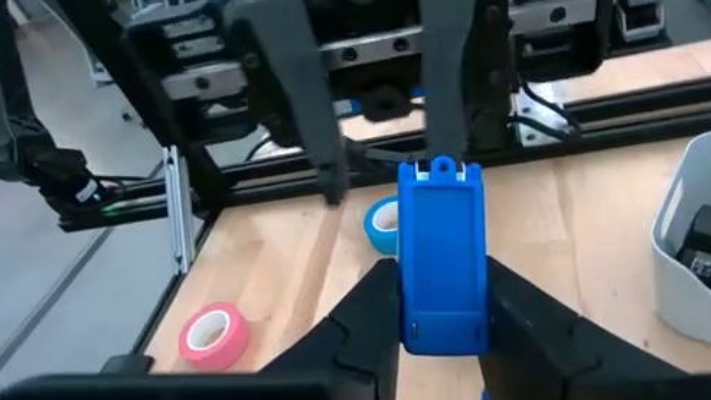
Say the depth of pixel 318,331. Use m. Answer in JSON.
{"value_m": 0.071}

Say the depth of pixel 335,272. Use m. Answer in JSON.
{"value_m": 0.477}

Say the depth of pixel 384,119. Use m. Answer in JSON.
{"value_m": 0.206}

